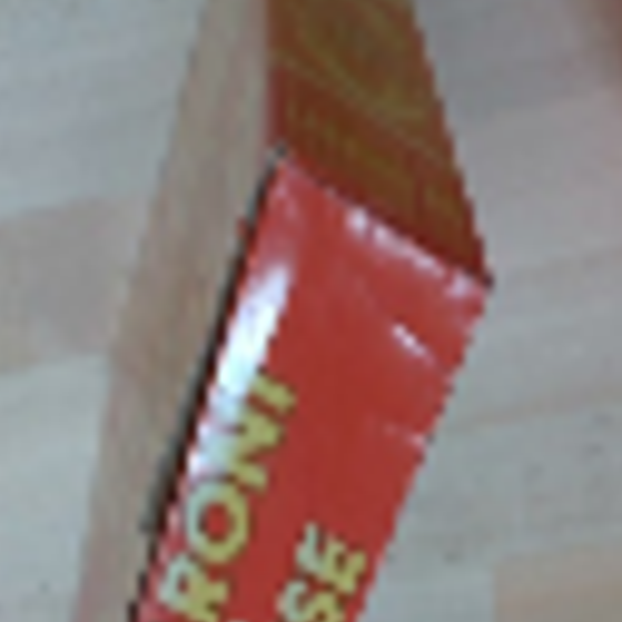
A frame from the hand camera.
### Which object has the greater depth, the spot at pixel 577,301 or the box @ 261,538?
The farther one is the spot at pixel 577,301.

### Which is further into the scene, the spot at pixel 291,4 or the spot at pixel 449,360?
The spot at pixel 291,4 sits farther back.

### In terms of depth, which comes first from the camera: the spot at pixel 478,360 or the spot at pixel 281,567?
The spot at pixel 281,567, by the look of it.

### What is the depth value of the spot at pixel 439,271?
I'd estimate 0.154 meters.

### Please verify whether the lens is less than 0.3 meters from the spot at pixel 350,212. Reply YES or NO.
YES

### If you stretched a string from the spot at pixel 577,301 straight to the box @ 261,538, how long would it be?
They're about 0.187 meters apart.

